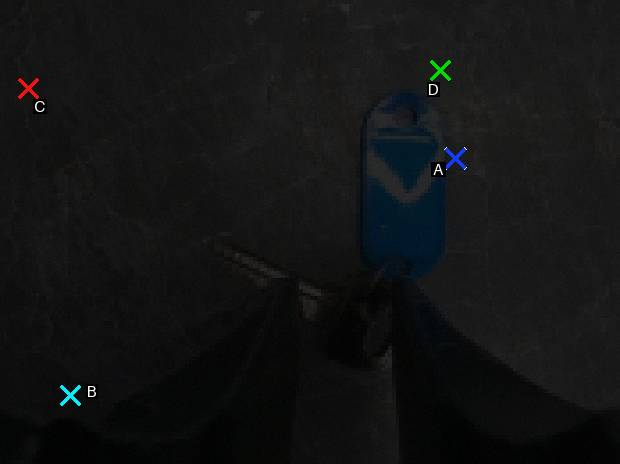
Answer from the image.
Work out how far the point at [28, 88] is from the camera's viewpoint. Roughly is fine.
Roughly 15 cm
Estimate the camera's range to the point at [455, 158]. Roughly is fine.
Roughly 16 cm
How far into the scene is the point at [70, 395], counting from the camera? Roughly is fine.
Roughly 15 cm
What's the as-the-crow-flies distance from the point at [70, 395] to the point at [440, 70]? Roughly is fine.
Roughly 12 cm
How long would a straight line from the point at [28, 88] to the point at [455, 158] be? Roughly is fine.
Roughly 11 cm
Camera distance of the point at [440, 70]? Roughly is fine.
Roughly 16 cm
